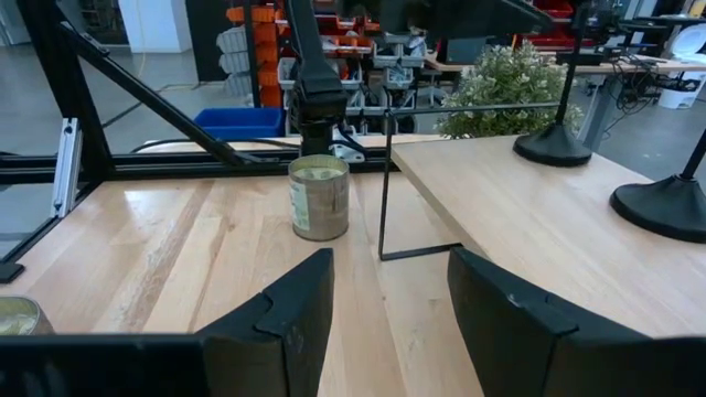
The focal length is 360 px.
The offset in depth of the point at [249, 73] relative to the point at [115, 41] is -2.12 m.
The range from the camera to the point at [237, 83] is 2.57 m.
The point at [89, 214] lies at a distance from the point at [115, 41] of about 5.31 m.
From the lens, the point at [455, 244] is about 0.46 m away.
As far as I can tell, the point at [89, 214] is 0.50 m from the camera.
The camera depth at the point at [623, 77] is 2.35 m.
